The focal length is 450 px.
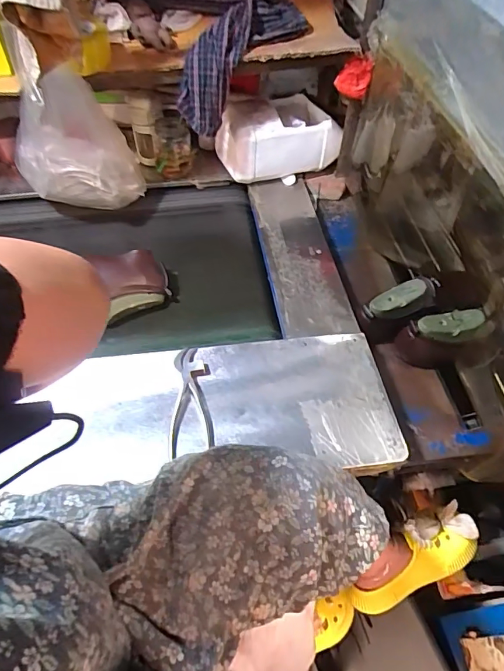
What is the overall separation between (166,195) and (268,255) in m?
0.329

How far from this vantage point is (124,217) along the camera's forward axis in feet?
3.164

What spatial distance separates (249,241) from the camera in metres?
0.925

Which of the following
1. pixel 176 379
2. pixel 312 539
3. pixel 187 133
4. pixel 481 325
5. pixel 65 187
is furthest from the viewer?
pixel 187 133

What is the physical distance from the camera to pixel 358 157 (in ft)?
3.343

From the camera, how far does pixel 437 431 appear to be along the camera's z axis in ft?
2.416

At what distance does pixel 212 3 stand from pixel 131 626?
991 mm

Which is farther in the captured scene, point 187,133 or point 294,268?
point 187,133

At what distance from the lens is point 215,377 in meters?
0.694

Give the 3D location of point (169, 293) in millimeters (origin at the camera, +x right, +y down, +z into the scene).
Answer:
(-148, -77, 802)

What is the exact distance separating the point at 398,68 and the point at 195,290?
0.520 metres

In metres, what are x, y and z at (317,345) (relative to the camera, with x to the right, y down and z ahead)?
(0.108, 0.016, 0.736)

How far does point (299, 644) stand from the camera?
0.572 metres

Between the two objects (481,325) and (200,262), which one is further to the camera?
(200,262)

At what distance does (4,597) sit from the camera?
0.920 ft

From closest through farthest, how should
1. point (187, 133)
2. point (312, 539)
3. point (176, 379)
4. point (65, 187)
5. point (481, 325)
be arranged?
point (312, 539) → point (176, 379) → point (481, 325) → point (65, 187) → point (187, 133)

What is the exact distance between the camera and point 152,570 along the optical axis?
0.457 m

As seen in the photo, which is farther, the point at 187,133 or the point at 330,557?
the point at 187,133

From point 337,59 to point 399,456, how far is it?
716 mm

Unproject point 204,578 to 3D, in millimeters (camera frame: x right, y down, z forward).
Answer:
(-46, 234, 435)

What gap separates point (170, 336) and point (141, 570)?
16.15 inches

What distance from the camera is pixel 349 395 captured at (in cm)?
68.4

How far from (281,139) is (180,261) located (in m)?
0.344
